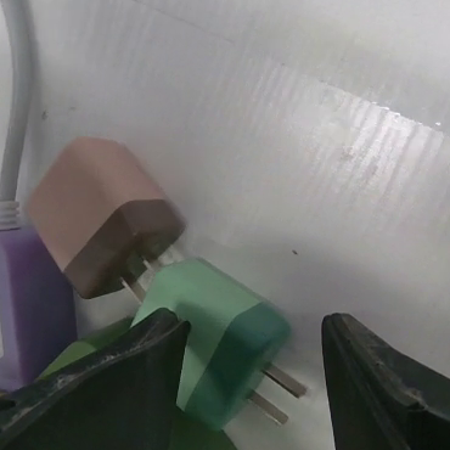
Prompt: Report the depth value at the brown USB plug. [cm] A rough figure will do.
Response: Roughly 16 centimeters.

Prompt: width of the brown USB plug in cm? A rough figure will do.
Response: Roughly 4 centimeters.

